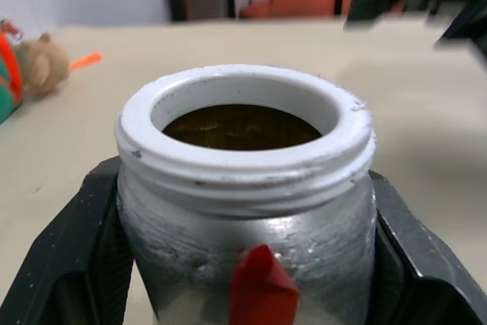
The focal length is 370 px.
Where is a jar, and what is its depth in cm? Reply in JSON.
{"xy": [244, 157], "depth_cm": 5.5}
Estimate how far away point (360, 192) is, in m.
0.061
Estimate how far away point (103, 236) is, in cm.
6.5
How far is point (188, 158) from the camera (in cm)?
5.5
